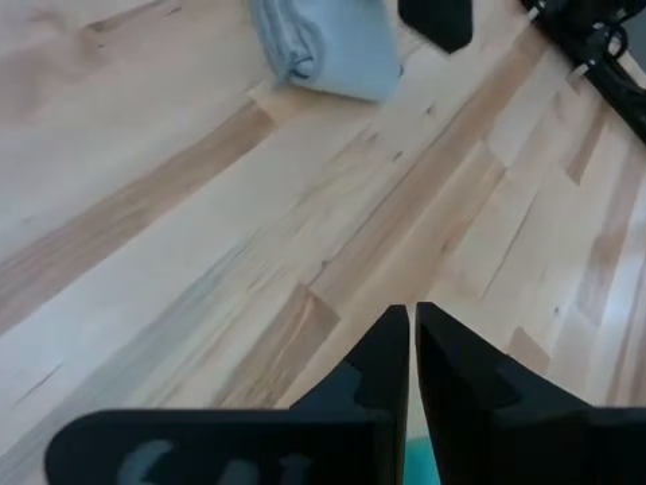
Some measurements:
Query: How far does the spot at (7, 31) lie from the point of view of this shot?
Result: 28.9 cm
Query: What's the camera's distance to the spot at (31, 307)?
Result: 24.1 cm
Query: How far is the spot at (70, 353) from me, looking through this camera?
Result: 24.0 cm
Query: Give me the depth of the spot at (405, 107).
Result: 41.5 cm
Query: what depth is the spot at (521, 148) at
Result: 47.2 cm
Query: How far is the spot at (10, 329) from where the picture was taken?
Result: 23.4 cm
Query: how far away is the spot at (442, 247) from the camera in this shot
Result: 37.1 cm
